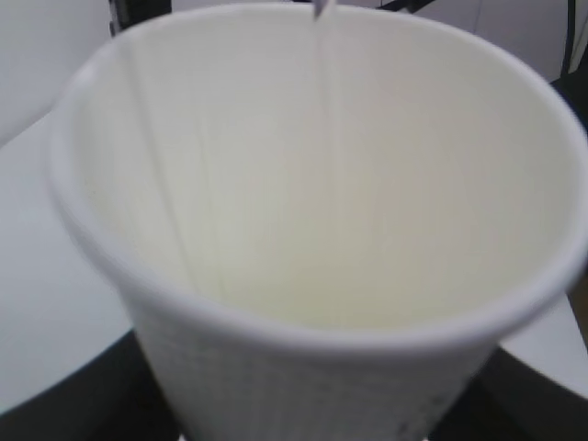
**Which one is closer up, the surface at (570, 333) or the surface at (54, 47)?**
surface at (570, 333)

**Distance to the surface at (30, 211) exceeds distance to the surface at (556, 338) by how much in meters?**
0.12

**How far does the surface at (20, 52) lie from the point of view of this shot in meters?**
0.55

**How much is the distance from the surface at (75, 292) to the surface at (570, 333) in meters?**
0.38

